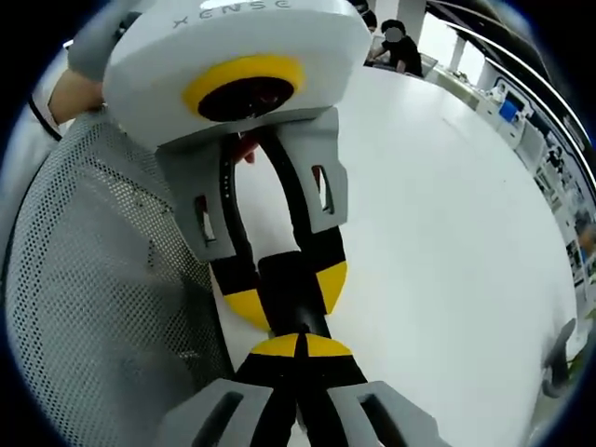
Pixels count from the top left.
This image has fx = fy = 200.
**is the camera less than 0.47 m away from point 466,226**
Yes.

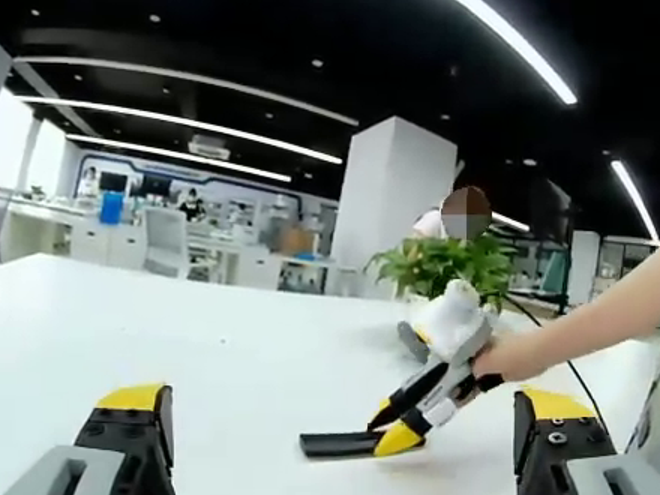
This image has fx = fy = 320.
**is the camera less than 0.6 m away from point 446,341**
Yes.

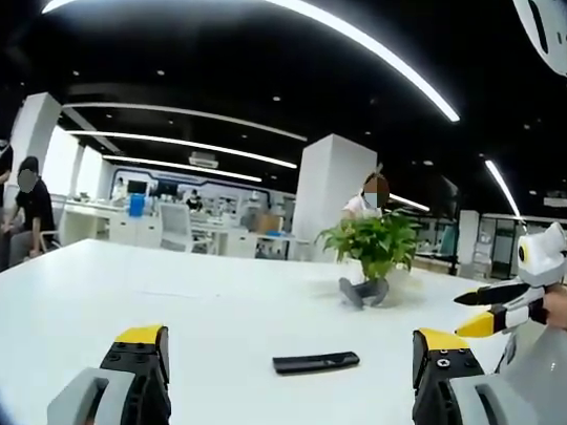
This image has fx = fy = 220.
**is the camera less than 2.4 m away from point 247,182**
No.

